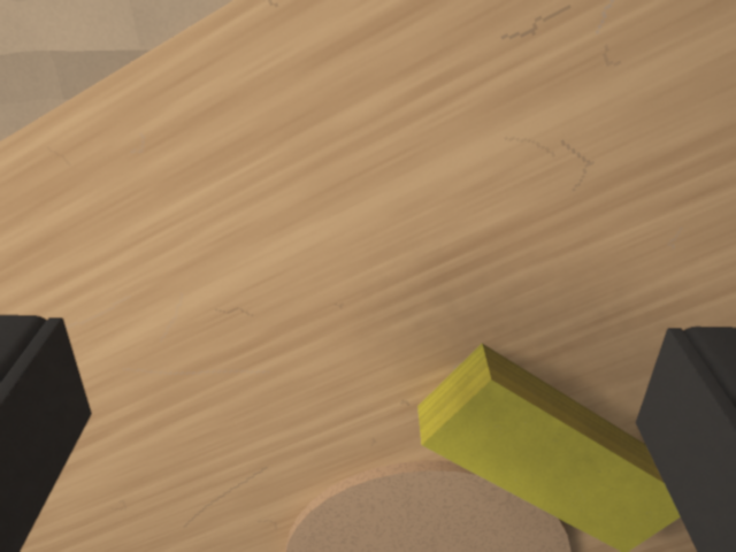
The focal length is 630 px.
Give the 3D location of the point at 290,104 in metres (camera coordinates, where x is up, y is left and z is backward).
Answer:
(0.037, 0.017, -0.135)

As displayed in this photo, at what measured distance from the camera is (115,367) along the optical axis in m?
0.172

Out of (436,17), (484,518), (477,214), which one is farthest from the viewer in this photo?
(484,518)

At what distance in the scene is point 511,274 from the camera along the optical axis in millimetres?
157

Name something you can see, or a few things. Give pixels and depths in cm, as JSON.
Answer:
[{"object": "block", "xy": [546, 450], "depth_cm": 16.8}]

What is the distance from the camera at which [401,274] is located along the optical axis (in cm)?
15.7

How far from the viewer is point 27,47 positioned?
0.130m

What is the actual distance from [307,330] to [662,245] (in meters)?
0.091

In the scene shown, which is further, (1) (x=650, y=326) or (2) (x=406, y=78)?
(1) (x=650, y=326)

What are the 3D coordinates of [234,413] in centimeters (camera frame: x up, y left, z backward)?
(-3.9, 3.8, -18.1)

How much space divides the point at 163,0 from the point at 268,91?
26 mm

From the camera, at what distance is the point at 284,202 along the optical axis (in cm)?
14.7

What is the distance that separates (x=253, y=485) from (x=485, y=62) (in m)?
0.142

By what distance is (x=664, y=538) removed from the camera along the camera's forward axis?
210mm

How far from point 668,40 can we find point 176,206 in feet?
0.368

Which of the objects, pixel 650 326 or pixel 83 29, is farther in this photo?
pixel 650 326

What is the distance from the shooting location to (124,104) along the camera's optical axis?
5.31 inches

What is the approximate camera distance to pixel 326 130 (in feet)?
0.453
